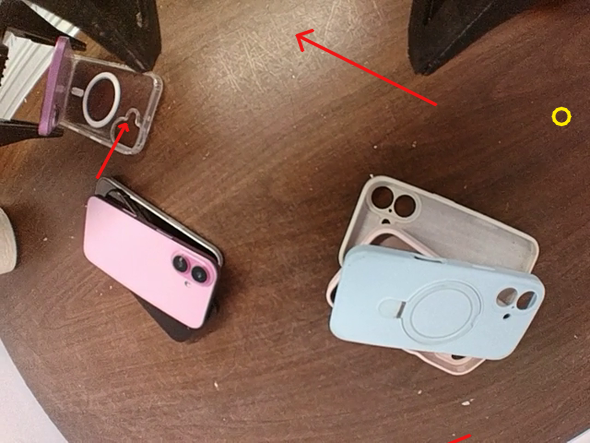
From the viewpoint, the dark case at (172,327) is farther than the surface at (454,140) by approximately 63 mm.
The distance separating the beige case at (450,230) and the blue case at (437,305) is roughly 57 mm.
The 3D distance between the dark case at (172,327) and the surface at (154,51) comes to 244 mm.
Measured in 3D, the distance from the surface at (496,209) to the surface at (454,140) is 62 mm.
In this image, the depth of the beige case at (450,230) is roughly 206 mm.
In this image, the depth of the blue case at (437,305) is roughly 183 mm.
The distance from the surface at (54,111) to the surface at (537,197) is 358 mm.
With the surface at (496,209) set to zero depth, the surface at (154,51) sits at -109 mm.
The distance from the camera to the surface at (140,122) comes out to 251 mm.
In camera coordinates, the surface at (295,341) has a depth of 251 mm.
